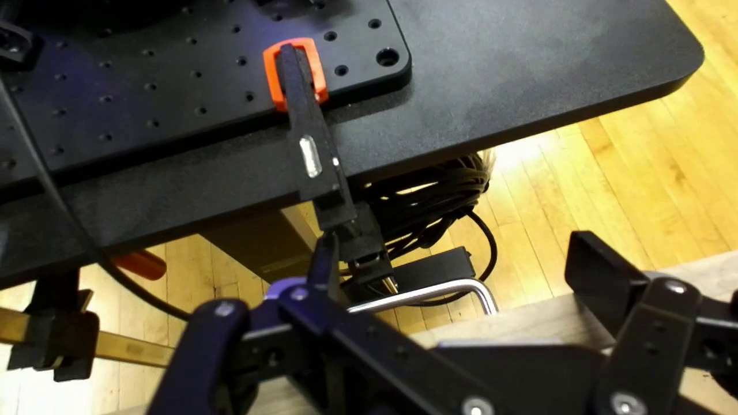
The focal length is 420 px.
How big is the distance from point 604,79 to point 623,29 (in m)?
0.037

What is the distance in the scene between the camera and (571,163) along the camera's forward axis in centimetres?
106.6

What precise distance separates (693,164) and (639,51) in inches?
40.61

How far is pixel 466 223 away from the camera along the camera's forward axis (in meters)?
1.021

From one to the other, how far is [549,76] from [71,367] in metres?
0.336

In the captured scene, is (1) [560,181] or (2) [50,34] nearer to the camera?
(2) [50,34]

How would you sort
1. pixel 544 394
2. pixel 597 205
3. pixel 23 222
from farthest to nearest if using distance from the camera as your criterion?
1. pixel 597 205
2. pixel 23 222
3. pixel 544 394

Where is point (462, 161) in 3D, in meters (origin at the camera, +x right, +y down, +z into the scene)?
(0.063, -0.029, 0.298)

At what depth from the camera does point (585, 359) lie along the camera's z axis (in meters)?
0.088

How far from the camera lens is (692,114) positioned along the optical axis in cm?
108.9

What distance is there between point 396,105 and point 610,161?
101.7cm

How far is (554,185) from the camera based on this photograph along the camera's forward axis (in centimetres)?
104.6

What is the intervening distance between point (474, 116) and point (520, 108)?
0.024 m

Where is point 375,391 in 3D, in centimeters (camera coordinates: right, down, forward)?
(0.1, 3.7, 8.3)

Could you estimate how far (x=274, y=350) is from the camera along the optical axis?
0.109 meters

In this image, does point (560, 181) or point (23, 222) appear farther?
point (560, 181)

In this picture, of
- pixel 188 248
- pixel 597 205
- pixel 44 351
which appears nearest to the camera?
pixel 44 351

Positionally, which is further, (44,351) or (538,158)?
(538,158)

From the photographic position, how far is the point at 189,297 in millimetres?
1019

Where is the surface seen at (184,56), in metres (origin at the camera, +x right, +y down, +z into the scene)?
(-0.107, -0.083, 0.239)

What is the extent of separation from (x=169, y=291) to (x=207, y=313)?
1.053 m

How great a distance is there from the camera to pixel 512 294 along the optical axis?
0.946 meters

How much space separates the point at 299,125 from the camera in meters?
0.172
